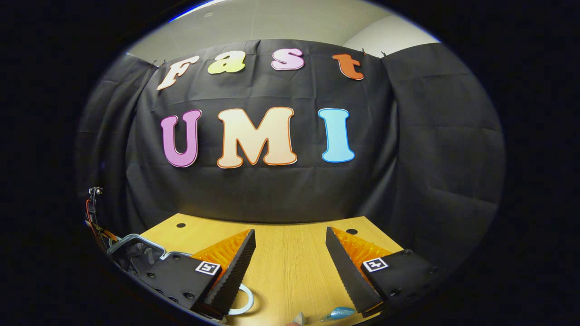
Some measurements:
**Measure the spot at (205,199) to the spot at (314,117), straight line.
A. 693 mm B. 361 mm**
A.

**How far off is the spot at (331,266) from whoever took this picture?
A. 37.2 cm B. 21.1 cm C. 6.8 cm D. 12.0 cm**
A.

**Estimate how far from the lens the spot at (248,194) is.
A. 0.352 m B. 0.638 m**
B.

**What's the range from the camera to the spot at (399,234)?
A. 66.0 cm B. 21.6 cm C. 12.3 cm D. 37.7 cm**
A.

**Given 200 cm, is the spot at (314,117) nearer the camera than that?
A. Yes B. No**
A.

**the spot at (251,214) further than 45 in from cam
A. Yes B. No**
B.

